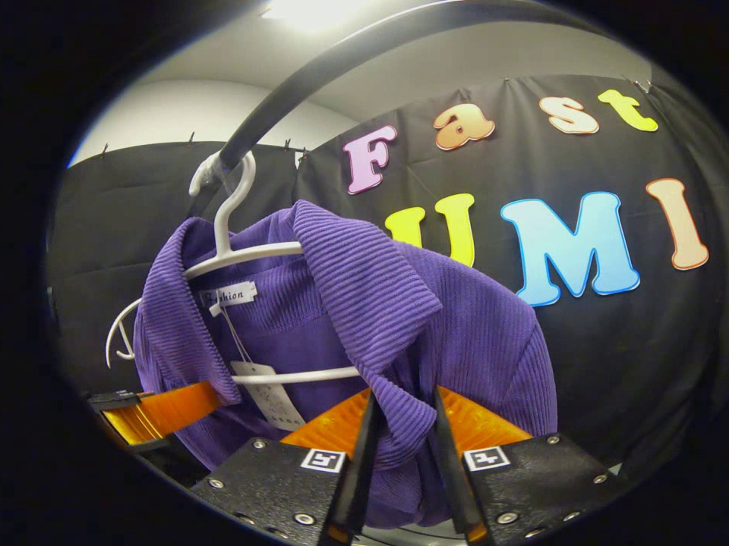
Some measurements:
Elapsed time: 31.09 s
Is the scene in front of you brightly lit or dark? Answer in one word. Bright
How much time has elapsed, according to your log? 31.09 seconds
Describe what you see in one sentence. A purple corduroy garment hangs on a white hanger in front of a black curtain with colorful letters spelling "Fast UMI", with black and orange gripper fingers near its collar.
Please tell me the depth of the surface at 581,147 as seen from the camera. 15.7 inches
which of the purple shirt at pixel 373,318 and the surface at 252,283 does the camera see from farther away The surface at 252,283
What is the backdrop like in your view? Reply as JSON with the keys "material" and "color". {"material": "fabric", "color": "black"}
